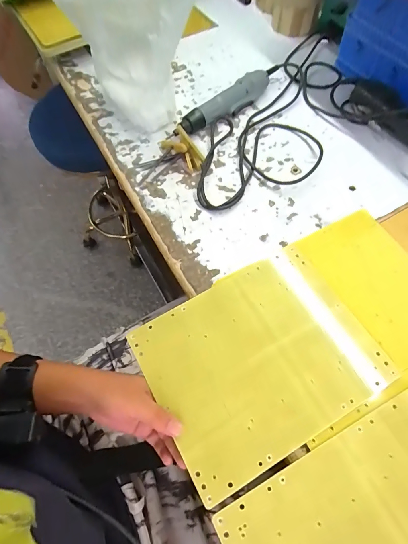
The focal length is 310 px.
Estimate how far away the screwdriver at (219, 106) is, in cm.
54.4
